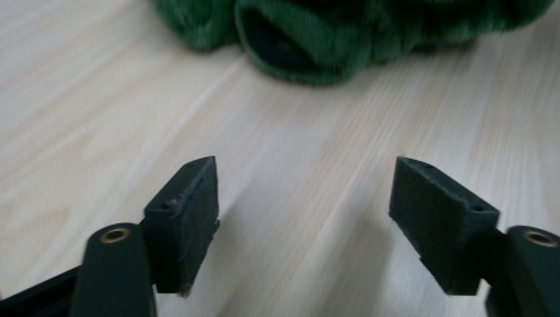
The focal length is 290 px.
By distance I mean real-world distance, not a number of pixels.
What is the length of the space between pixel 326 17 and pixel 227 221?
0.102 metres

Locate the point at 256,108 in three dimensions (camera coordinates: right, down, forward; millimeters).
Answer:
(-11, -24, 140)

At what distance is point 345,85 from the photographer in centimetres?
14.8

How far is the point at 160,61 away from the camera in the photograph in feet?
0.514

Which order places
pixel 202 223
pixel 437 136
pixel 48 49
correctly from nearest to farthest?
pixel 202 223 → pixel 437 136 → pixel 48 49

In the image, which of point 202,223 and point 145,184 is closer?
point 202,223

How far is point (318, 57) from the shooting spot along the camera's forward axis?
0.137m

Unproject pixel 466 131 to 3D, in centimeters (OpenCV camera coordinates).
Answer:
(8.7, -1.3, 13.3)

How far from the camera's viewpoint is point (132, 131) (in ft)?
0.437

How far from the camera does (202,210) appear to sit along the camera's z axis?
7.7 centimetres

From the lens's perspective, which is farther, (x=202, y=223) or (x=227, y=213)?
(x=227, y=213)

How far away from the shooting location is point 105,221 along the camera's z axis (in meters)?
0.112

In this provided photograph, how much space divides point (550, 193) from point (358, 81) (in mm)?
95

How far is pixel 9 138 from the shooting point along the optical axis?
0.432ft

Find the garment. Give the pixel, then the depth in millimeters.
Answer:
[317,33], 131 millimeters

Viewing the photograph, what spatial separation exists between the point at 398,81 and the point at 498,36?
76 millimetres

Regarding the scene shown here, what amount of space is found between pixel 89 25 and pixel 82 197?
0.117m

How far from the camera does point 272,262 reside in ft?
0.343
